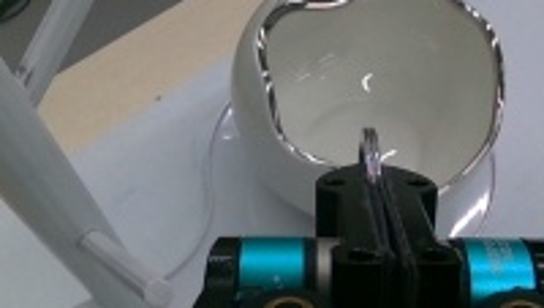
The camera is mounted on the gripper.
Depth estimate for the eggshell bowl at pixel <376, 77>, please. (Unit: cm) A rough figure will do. 33
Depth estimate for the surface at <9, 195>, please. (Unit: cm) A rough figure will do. 16
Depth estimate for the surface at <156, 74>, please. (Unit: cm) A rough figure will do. 42
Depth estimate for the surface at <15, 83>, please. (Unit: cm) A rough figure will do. 14
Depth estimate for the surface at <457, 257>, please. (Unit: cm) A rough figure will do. 8
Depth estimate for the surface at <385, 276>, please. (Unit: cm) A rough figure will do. 8
